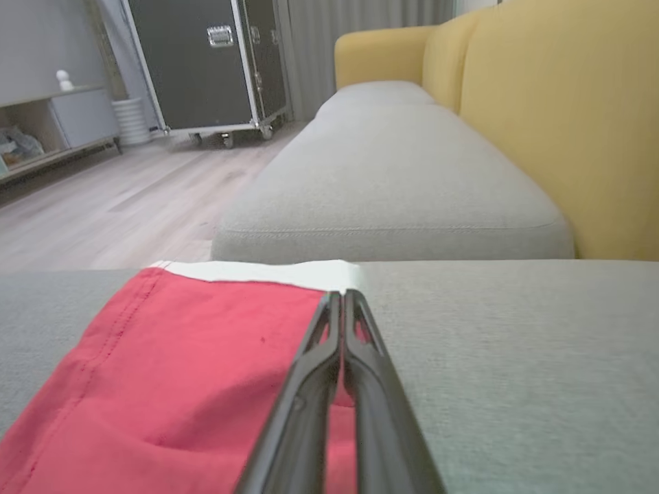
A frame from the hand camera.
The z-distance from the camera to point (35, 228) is 152 cm.
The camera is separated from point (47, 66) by 245 cm.
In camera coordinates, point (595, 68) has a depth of 48 cm.
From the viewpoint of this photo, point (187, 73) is 231 cm away.
